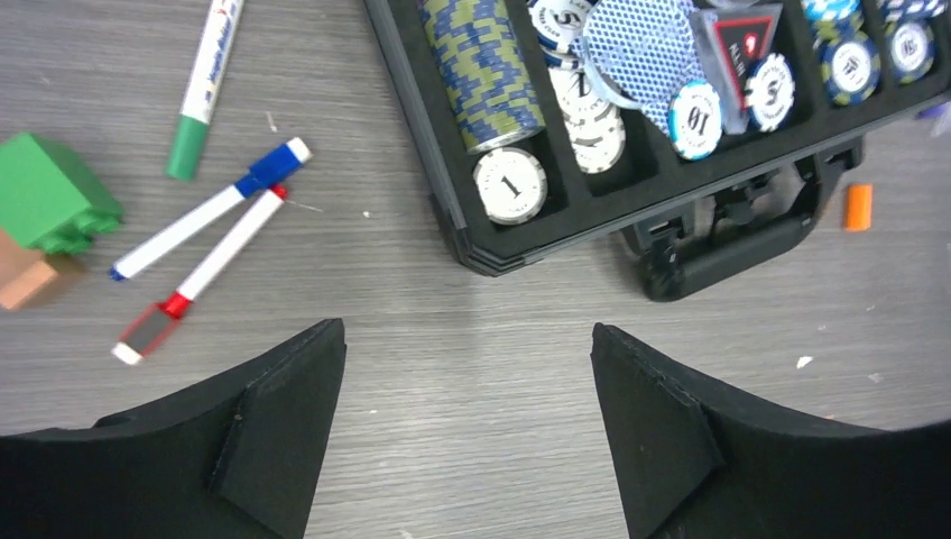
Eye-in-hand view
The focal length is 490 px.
How far ahead of the fingertips is the green-ended pen, measured along the gripper's pointing direction?
13.7 centimetres

How far ahead of the fingertips is the green block seen at x=61, y=208, measured along the gripper's pointing direction?
6.8 centimetres

How far ahead of the fingertips is the orange block seen at x=857, y=224, measured along the gripper's pointing direction?
15.7 centimetres

